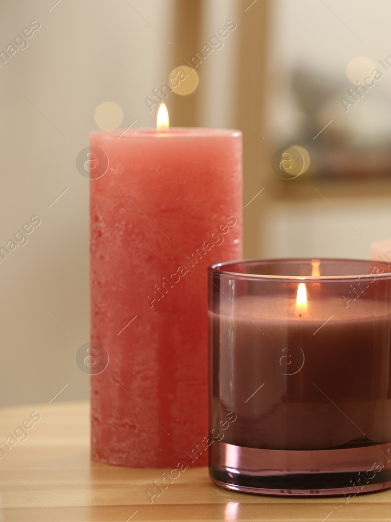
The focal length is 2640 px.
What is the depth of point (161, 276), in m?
1.196
